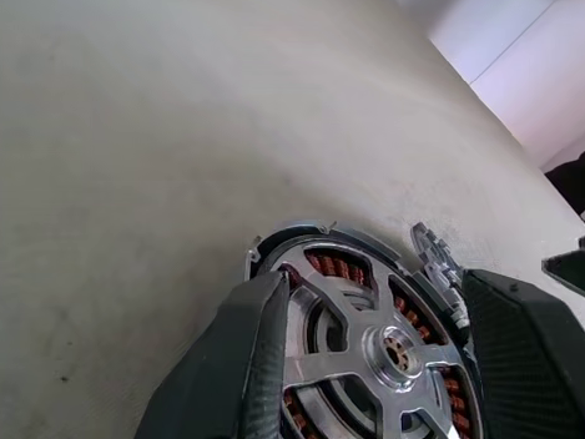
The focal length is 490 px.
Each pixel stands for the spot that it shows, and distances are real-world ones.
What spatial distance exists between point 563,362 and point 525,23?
3.960ft

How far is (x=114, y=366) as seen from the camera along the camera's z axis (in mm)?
117

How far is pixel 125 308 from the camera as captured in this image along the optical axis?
0.129m

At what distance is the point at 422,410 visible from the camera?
137 mm

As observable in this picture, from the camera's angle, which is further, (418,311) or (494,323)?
(418,311)

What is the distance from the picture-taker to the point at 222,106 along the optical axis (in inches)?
9.27

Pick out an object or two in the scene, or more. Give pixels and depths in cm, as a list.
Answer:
- spoked rotor [387,372]: 13.9 cm

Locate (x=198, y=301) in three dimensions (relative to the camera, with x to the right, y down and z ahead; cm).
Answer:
(-2.7, 2.4, 14.5)

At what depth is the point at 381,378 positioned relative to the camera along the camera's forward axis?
137 mm

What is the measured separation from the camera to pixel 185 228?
0.163m

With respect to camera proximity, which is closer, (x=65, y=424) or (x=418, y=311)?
(x=65, y=424)

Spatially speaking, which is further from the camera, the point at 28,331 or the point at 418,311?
the point at 418,311

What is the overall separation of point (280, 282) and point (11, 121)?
103mm

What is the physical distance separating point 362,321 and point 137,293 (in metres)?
0.066

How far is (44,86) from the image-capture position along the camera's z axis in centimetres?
17.0

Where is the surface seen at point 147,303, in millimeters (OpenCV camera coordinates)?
(-39, 23, 135)

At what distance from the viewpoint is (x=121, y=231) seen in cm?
14.7

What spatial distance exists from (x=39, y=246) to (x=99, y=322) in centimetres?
2.6
